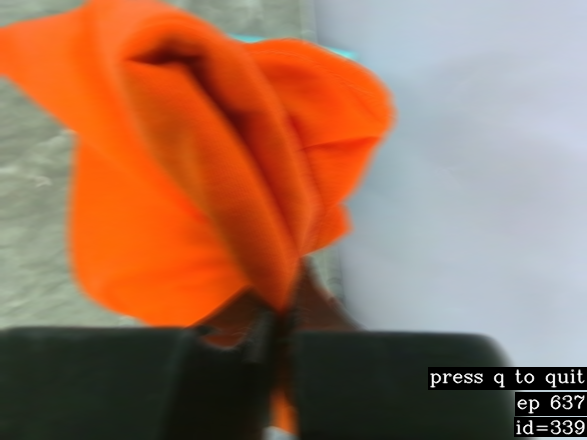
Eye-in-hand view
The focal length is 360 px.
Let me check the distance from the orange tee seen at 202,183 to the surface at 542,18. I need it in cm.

Straight line: 25.7 cm.

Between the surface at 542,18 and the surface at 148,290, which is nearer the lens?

The surface at 148,290, by the look of it.

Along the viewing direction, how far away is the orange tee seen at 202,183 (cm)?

9.3 cm, roughly.

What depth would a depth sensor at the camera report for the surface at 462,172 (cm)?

Maybe 30.8 cm.

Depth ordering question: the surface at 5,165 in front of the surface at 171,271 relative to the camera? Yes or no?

no

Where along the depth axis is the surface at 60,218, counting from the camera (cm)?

27.6 cm or so.

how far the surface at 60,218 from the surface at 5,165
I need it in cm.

About 5.0 cm.

